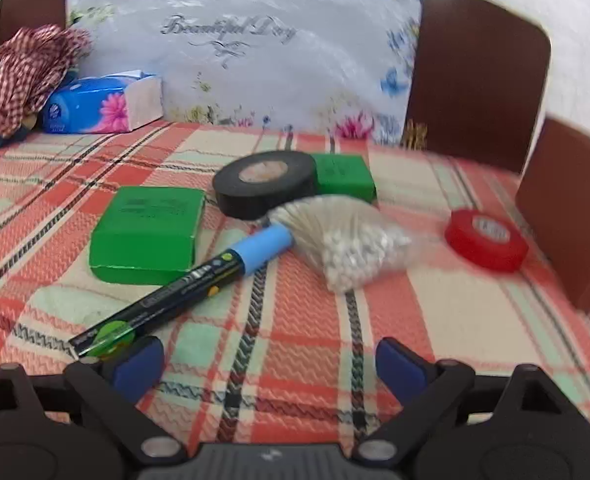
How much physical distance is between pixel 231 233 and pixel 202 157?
13.4 cm

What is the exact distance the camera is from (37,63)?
1.022 feet

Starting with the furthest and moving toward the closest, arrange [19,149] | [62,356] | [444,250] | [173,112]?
[173,112] → [19,149] → [444,250] → [62,356]

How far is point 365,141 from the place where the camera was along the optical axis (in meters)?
0.437

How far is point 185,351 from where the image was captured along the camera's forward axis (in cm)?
14.6

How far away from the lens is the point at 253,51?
411mm

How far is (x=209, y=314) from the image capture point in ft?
0.548

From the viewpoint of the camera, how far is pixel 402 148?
0.468 m

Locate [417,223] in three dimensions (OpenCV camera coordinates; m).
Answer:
(0.099, -0.014, 0.283)

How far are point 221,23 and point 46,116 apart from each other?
0.248m

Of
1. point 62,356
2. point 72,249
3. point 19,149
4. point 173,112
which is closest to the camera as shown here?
point 62,356

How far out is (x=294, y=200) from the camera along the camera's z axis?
239 mm

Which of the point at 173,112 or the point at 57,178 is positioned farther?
the point at 173,112

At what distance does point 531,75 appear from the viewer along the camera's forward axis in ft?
1.305

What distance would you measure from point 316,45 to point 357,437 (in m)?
0.422

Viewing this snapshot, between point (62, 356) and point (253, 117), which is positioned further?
point (253, 117)

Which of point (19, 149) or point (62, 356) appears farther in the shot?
point (19, 149)

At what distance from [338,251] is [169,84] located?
0.371 metres

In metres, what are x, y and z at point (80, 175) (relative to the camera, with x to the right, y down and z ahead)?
(-0.181, -0.057, 0.270)

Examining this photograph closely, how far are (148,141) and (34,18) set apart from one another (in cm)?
33.0

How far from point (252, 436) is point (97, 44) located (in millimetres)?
509

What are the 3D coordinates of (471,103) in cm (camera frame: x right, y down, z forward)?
(24.0, -18.5, 42.9)

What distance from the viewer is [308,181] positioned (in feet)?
0.802
